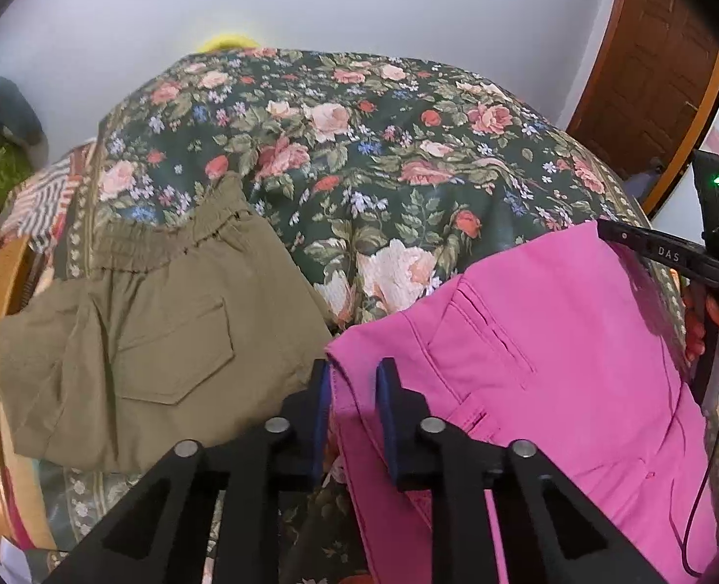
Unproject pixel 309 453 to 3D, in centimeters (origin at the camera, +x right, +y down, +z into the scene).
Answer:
(-1.3, 4.2, 6.9)

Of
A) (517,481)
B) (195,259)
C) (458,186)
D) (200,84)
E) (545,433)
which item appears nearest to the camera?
(517,481)

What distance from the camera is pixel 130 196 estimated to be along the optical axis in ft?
0.775

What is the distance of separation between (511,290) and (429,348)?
0.060m

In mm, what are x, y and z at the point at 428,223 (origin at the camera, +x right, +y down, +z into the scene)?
(38, -37, 159)

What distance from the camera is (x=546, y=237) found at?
16.3 centimetres

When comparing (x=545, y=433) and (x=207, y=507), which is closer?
(x=207, y=507)

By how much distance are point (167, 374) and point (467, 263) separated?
0.201 meters

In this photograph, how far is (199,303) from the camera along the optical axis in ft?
0.605

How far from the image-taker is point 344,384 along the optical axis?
0.108 m

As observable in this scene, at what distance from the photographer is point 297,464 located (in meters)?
0.065

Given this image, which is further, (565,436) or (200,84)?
(200,84)

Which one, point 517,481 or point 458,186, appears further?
point 458,186

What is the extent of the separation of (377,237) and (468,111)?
0.285m

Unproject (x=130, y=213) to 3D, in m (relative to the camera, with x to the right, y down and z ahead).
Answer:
(-0.230, -0.079, 0.229)

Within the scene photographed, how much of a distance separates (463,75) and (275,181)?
329 mm

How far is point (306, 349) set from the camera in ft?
0.478

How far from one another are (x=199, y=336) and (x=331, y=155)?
217 mm

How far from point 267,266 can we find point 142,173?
0.742ft

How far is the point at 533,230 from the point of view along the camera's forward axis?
18.1cm

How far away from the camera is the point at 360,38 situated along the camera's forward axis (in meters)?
0.895

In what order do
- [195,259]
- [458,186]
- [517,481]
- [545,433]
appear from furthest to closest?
[195,259]
[458,186]
[545,433]
[517,481]

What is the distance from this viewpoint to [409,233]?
158mm
